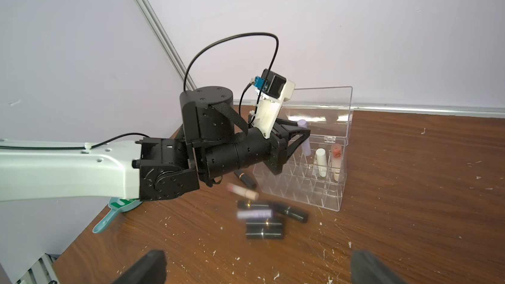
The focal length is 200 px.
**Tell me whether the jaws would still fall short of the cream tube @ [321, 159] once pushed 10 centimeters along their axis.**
Yes.

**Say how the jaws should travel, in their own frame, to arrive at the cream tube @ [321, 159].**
It's 14.5 centimeters right, 12.1 centimeters down and 29.6 centimeters forward.

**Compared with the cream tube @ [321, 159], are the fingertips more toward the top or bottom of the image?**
The fingertips are nearer the bottom of the image than the cream tube @ [321, 159].

